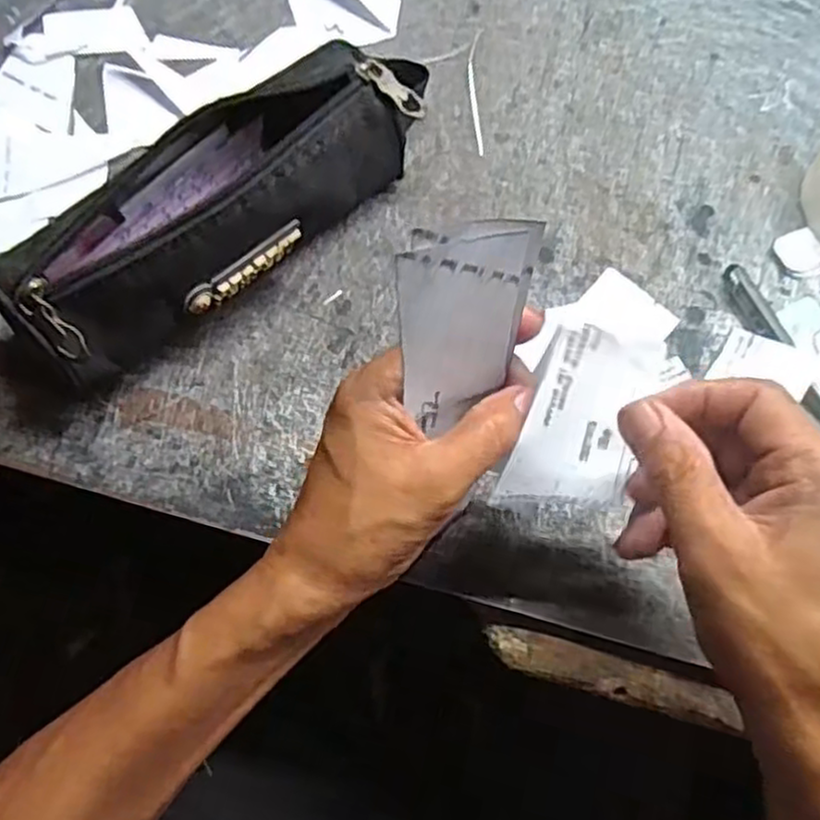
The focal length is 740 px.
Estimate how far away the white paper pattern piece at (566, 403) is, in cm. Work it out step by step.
Endpoints: (601, 329), (540, 501)
Physical span ≈ 7.4 cm
Span in the image = √((601 − 540)² + (501 − 329)²) = 182 px
Distance from the camera = focal length × physical span / span in the image = 740 × 7.4 / 182 = 30.1 cm
